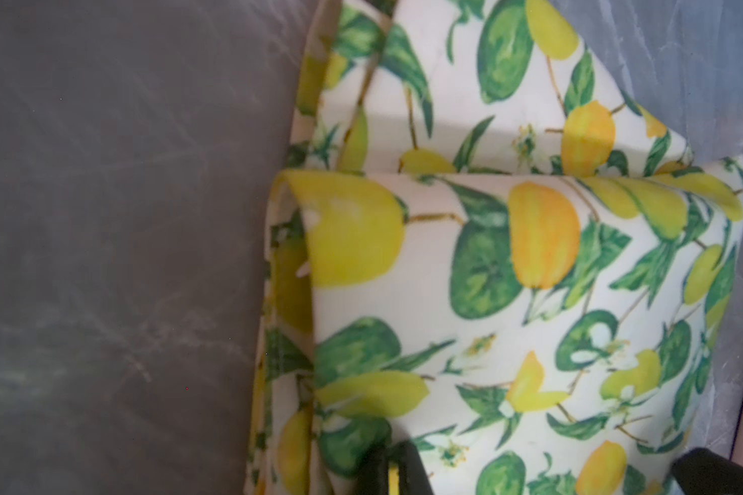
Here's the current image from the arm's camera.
* **L/R of the cloth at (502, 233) w.r.t. gripper:** right
